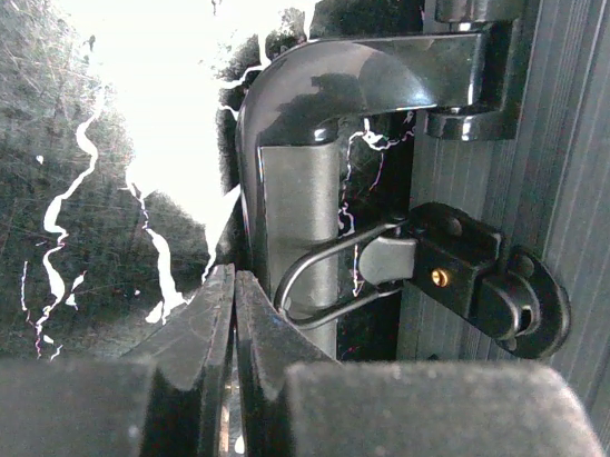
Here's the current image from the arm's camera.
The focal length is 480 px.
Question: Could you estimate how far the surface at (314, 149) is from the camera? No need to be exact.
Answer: 0.13 m

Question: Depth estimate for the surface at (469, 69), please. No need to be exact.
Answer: 0.12 m

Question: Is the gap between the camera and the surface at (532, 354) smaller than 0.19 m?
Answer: yes

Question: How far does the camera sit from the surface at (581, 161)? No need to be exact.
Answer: 0.11 m

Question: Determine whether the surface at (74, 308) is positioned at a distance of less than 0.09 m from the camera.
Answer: no

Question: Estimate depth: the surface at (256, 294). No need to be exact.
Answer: 0.12 m

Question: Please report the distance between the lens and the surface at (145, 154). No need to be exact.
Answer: 0.12 m

